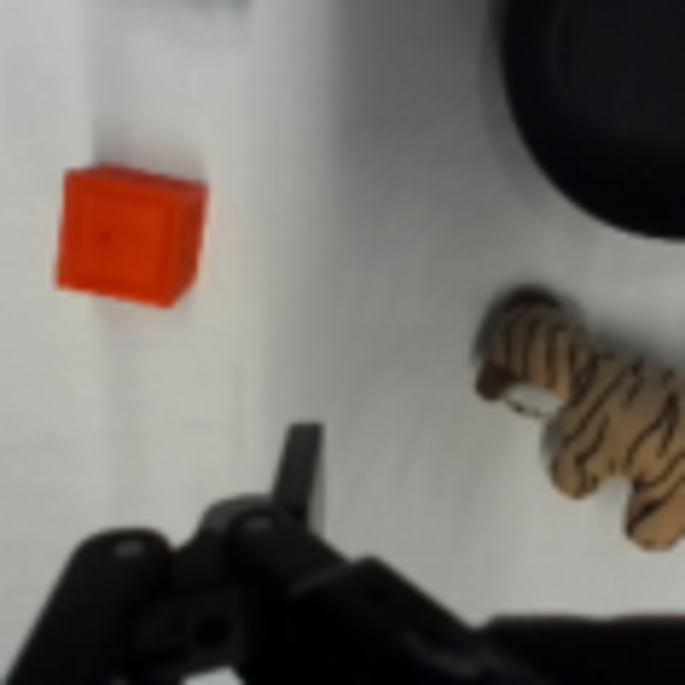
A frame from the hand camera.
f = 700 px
**need distance the spot at (635, 322) to the spot at (95, 66)
A: 177 mm B: 316 mm**
B

**How far is the spot at (420, 444) from where the picture was taken?
A: 245 mm B: 697 mm C: 413 mm**
C

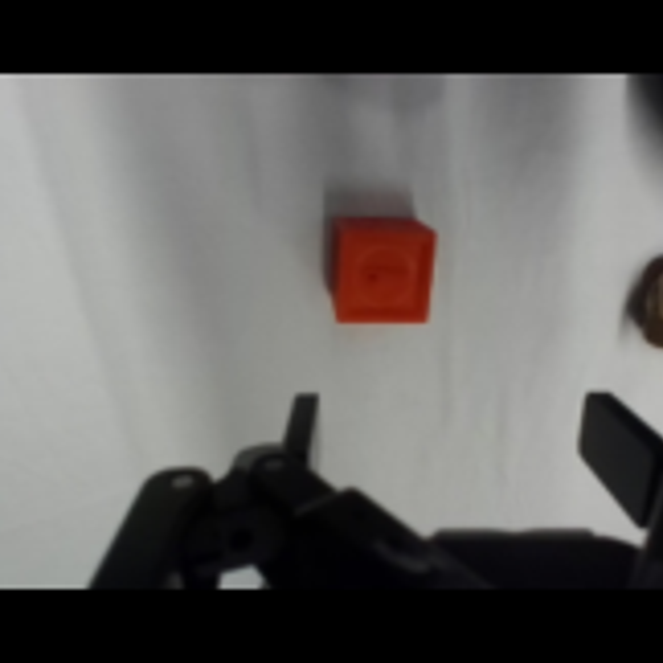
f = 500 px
**need distance the red cube at (382, 268) to the spot at (427, 415)
A: 99 mm B: 144 mm C: 210 mm**
B

**How far is the red cube at (382, 268) from where the picture was taken?
A: 726 mm B: 1167 mm C: 452 mm D: 281 mm**
D

